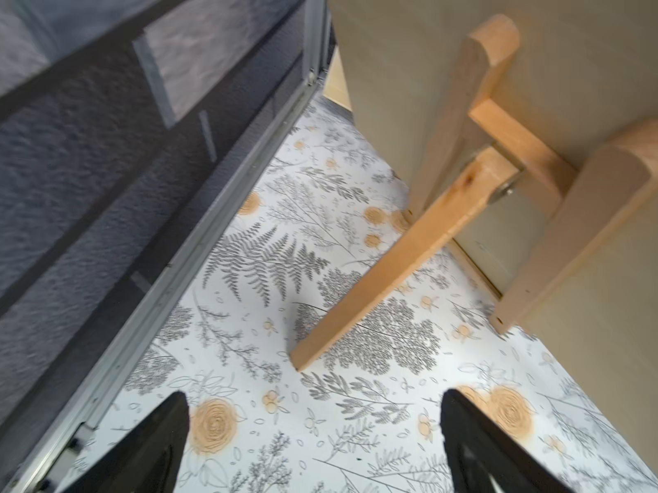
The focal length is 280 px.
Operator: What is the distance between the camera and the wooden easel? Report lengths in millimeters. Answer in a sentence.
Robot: That's 113 millimetres.
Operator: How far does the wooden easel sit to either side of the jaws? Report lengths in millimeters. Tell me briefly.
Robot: Roughly 112 millimetres to the right for the wooden easel.
